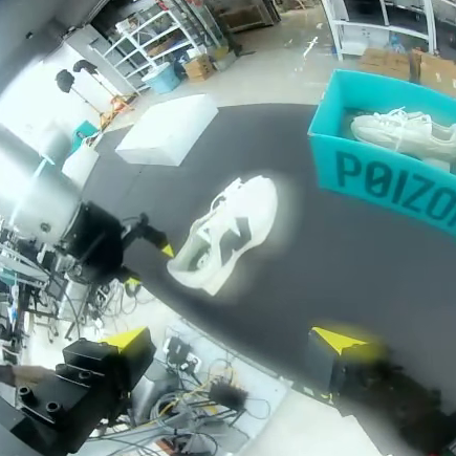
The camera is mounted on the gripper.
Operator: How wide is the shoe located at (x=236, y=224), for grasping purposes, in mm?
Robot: 115
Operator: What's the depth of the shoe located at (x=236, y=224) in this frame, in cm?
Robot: 43.1
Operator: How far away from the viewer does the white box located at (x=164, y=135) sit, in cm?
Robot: 63.2
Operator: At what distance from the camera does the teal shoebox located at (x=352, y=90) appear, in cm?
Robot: 39.5
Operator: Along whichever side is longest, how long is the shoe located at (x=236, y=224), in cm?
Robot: 28.3
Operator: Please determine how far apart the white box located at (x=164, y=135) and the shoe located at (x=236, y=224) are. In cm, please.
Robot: 45.0
